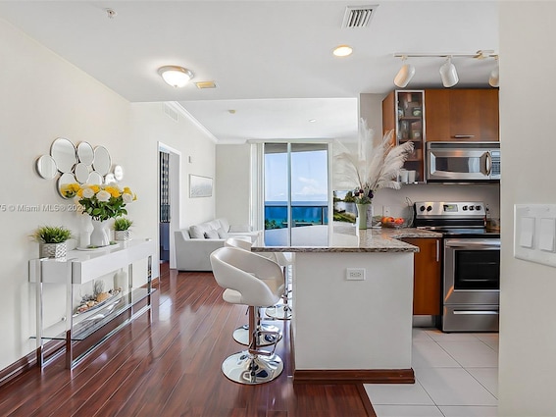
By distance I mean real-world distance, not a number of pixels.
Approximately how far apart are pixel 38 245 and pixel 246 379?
1.91m

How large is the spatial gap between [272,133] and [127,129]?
13.5 feet

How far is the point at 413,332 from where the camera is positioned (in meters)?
3.16

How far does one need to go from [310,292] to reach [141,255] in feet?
6.77

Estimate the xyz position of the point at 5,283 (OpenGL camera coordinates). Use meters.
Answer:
(-1.89, -0.52, -2.28)

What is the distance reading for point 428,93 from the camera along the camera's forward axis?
11.6 feet

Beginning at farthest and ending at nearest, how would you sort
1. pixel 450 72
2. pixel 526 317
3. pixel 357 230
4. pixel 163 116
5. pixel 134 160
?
pixel 163 116 → pixel 134 160 → pixel 357 230 → pixel 450 72 → pixel 526 317

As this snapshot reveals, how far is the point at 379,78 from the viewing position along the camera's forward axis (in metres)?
3.35

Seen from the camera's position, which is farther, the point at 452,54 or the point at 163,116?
the point at 163,116

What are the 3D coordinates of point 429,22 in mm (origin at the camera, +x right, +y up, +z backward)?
(1049, 1287, -2306)

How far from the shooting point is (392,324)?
2284mm

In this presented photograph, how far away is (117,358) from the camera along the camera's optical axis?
260 cm

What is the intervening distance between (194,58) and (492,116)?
3088mm

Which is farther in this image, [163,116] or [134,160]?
[163,116]

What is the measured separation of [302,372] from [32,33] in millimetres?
3098

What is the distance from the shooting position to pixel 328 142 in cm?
845

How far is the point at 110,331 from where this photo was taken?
123 inches

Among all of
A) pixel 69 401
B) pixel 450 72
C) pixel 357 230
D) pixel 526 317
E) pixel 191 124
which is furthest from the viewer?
pixel 191 124

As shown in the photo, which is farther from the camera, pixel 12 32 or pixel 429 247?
pixel 429 247

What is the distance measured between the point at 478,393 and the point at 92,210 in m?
3.27

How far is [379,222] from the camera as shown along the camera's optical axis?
3729 mm

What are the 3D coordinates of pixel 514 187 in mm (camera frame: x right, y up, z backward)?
(475, 41, -674)

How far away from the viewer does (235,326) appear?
129 inches
